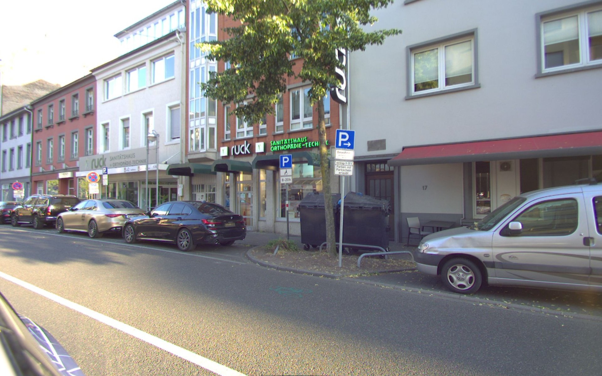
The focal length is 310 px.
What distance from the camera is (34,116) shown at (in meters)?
28.1

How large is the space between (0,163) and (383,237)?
42.0 metres

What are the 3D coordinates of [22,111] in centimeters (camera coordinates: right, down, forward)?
(-2493, -673, 2851)

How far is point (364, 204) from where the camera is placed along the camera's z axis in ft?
22.0

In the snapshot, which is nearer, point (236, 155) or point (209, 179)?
point (236, 155)

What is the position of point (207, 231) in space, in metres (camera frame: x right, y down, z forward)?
(-2.35, 1.16, 8.31)

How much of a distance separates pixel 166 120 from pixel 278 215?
9.07m

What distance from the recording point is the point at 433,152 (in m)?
8.64

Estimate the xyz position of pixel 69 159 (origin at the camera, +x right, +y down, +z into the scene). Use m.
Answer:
(-17.18, -1.98, 23.71)

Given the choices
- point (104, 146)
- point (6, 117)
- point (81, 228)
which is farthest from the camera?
point (6, 117)

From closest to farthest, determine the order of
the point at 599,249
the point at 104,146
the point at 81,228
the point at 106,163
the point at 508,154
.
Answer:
1. the point at 599,249
2. the point at 508,154
3. the point at 81,228
4. the point at 106,163
5. the point at 104,146

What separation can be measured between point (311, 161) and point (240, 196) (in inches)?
195

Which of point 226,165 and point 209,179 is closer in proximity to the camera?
point 226,165

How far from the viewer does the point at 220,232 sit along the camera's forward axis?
888 cm

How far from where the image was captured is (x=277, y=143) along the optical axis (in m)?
12.6

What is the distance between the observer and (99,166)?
61.4 ft

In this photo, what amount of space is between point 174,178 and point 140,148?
411cm

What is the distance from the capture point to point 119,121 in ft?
65.2

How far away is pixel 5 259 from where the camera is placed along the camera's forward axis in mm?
7426

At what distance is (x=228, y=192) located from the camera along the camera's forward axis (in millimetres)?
15101

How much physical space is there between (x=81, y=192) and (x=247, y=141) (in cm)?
1696

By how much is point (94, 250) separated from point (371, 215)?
25.3ft
